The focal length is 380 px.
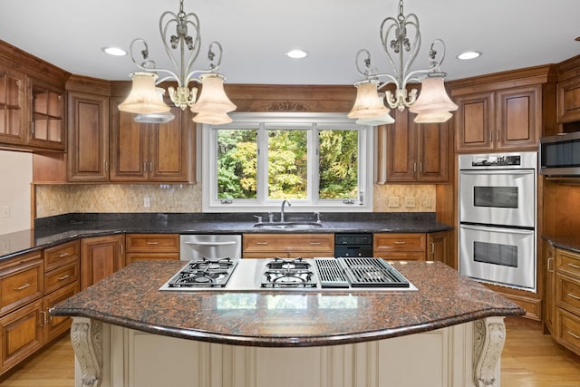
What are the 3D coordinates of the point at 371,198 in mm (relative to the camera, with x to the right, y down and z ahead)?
(919, 62, 4254)

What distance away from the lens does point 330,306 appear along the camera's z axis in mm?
1475

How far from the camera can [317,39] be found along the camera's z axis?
8.96 feet

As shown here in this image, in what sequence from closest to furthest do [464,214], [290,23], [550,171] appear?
[290,23] → [550,171] → [464,214]

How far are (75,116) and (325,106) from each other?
250cm

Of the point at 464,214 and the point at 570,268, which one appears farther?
the point at 464,214

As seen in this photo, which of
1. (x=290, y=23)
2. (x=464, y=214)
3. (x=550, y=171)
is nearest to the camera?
(x=290, y=23)

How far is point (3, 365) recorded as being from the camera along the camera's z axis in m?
2.49

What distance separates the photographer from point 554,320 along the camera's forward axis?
3.04m

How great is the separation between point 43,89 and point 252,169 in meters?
2.11

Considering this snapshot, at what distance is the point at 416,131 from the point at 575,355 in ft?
7.65

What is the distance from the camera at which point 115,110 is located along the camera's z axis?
3867 mm

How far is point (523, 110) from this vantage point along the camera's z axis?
11.2 ft

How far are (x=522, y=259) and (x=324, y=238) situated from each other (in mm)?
1801

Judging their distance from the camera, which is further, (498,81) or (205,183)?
(205,183)

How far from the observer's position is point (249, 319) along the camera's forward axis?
1.35 meters

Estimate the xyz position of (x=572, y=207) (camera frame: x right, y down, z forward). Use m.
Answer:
(2.52, 0.12, 3.35)

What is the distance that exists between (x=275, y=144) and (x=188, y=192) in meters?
1.12

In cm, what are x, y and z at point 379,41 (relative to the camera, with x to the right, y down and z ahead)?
(66, -112, 277)

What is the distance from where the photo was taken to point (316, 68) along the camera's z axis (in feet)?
11.0

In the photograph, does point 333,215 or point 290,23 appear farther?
point 333,215

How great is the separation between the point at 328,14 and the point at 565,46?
1.94 metres

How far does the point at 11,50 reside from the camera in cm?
288
